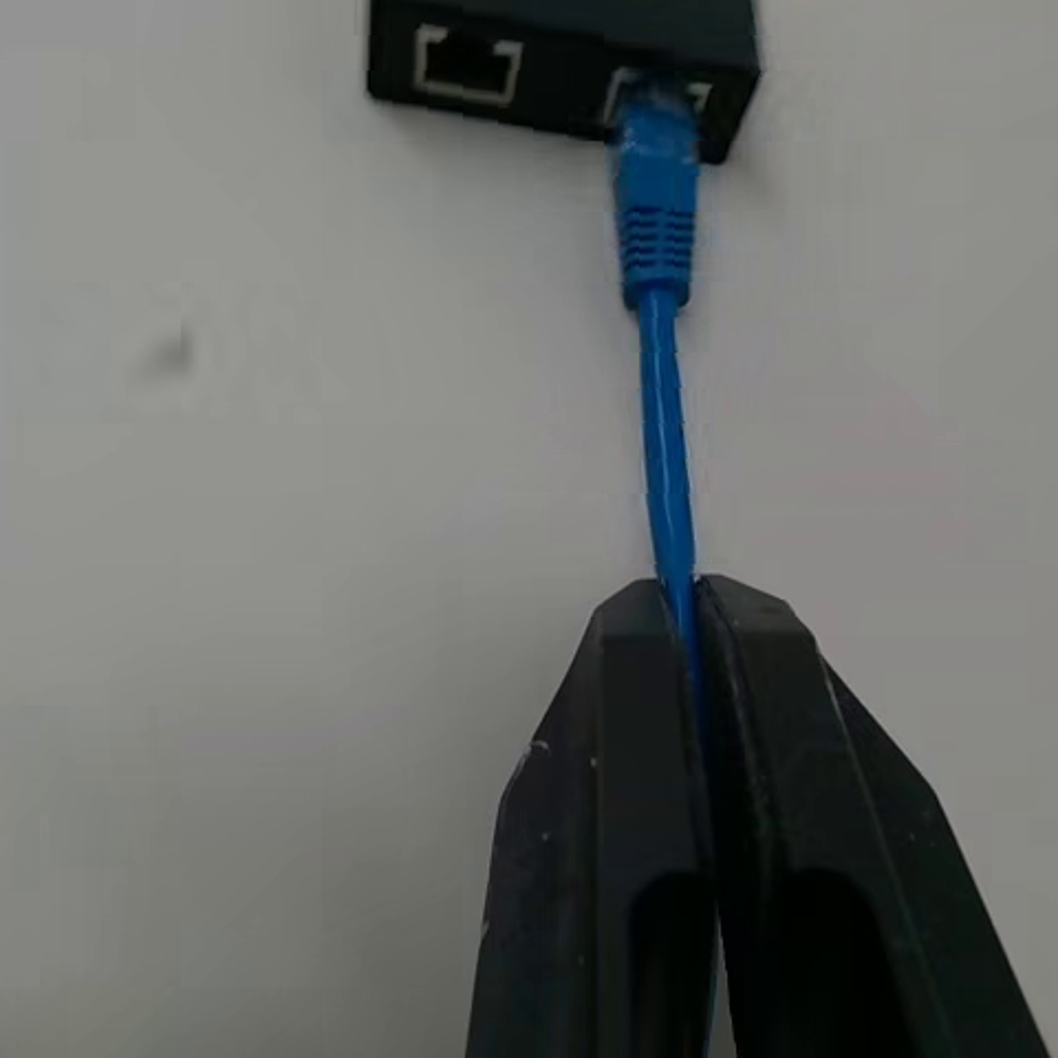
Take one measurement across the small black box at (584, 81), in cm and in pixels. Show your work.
True size ~ 5.7 cm
Edge pixels: (369, 81), (757, 81)
Apparent size = 757 - 369 = 388 px
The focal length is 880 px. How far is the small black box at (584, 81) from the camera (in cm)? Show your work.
Distance from the camera = focal length * true size / apparent size = 880 * 5.7 / 388 = 12.9 cm
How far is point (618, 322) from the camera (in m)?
0.125
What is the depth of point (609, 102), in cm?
13.0
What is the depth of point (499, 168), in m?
0.131
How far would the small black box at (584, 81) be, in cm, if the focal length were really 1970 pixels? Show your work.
Distance from the camera = focal length * true size / apparent size = 1970 * 5.7 / 388 = 28.9 cm
